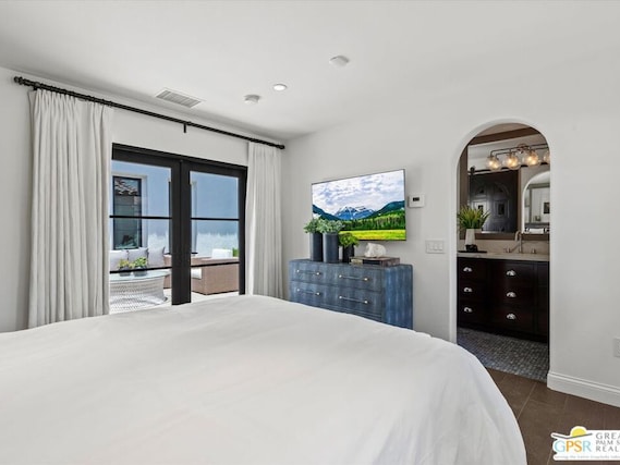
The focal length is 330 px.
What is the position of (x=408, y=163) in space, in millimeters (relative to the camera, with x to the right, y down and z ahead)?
(995, -699, 3412)

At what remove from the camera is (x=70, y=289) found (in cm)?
264

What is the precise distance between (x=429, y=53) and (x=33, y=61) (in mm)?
2863

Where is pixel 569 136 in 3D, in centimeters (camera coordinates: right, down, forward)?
(195, -72, 254)

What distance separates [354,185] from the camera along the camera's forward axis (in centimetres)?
371

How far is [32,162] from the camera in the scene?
2565 mm

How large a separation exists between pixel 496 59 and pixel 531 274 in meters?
2.31

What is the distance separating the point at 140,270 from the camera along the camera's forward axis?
129 inches

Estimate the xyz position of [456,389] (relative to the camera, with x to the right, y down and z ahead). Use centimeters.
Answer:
(52, 56, 121)

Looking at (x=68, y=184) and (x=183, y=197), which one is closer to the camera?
(x=68, y=184)

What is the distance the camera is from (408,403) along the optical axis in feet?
3.32

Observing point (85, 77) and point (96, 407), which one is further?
point (85, 77)

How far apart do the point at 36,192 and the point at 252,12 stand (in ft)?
6.84

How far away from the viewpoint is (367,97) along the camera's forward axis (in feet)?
10.3

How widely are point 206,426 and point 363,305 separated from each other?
7.86 ft

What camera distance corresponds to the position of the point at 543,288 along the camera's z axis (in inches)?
141

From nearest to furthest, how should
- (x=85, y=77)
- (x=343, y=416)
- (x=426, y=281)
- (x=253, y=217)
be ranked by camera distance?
(x=343, y=416)
(x=85, y=77)
(x=426, y=281)
(x=253, y=217)

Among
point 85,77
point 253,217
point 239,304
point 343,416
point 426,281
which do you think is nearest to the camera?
point 343,416

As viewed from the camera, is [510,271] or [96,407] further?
[510,271]

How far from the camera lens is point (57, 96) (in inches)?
103

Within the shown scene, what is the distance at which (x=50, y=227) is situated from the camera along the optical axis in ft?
8.43

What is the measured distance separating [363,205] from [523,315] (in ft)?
7.00

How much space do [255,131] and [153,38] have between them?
81.0 inches
